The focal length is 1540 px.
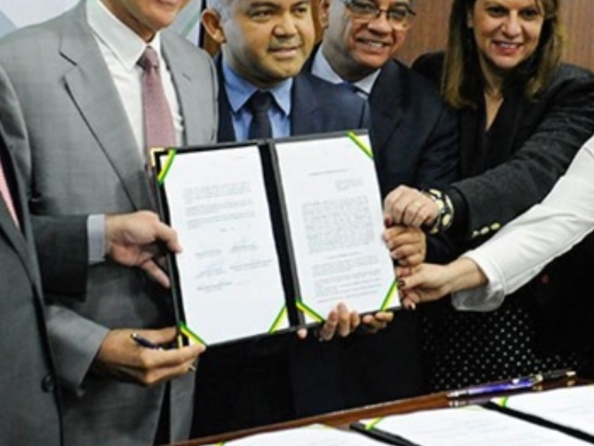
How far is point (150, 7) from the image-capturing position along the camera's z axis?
271 cm

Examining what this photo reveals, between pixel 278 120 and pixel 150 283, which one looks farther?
pixel 278 120

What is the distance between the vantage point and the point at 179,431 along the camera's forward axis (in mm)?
2859

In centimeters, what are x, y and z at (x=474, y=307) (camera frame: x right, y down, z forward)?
(38, 18, 330)

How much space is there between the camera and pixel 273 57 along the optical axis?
121 inches

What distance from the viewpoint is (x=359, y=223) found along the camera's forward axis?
2843 mm

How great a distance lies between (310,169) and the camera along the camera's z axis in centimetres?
279

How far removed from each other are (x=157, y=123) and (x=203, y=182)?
214 millimetres

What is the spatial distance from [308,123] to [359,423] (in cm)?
86

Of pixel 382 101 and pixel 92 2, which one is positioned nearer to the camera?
pixel 92 2

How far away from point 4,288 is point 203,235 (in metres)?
0.38

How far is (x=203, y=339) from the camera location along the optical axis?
2596 mm

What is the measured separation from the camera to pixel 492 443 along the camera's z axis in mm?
2466

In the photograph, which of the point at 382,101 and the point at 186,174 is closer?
the point at 186,174

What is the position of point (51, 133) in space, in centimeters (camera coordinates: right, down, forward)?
(-41, -15, 263)

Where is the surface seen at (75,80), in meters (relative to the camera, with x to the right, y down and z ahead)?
(-0.38, -0.24, 2.66)

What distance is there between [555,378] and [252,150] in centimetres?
76

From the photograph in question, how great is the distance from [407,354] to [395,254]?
39 centimetres

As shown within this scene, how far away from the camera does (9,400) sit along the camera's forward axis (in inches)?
93.8

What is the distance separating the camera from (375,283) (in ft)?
9.36

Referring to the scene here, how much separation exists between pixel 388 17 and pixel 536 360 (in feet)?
2.72
